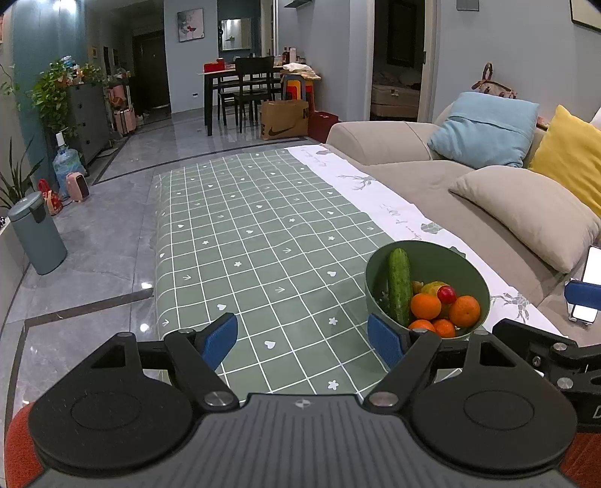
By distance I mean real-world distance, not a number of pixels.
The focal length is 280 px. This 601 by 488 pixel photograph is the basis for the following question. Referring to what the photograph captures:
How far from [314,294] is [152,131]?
4045mm

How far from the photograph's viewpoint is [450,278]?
0.416m

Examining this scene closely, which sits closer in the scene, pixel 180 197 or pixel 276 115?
pixel 180 197

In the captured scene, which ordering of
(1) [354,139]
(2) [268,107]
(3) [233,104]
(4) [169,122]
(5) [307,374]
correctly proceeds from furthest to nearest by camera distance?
(4) [169,122] → (3) [233,104] → (2) [268,107] → (1) [354,139] → (5) [307,374]

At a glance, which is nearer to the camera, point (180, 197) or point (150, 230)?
point (180, 197)

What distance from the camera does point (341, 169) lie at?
34.52 inches

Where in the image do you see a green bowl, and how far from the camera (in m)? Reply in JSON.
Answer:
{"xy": [443, 259], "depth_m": 0.423}

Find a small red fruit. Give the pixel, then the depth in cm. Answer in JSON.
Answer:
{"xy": [447, 295], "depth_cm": 34.5}

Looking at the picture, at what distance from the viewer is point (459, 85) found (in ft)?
4.013

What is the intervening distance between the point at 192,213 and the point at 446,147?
1.003m

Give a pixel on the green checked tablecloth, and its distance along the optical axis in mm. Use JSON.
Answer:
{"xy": [255, 244], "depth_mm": 559}

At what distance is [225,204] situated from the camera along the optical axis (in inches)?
27.30

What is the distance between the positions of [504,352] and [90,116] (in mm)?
3521

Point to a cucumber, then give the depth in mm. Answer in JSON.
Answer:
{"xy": [399, 287], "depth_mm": 384}

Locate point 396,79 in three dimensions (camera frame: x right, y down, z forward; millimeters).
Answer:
(1615, -2919, 3934)

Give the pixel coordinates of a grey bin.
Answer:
(36, 237)

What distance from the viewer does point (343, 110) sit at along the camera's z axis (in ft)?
7.912

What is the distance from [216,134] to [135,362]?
3199 mm

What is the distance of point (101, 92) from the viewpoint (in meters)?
2.427

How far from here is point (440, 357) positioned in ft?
0.277

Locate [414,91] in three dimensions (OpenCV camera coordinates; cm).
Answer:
(153.4, -216.2, 314.6)

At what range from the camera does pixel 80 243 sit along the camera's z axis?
4.116 feet

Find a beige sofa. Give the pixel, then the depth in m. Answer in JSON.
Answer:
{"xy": [413, 176], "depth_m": 0.843}
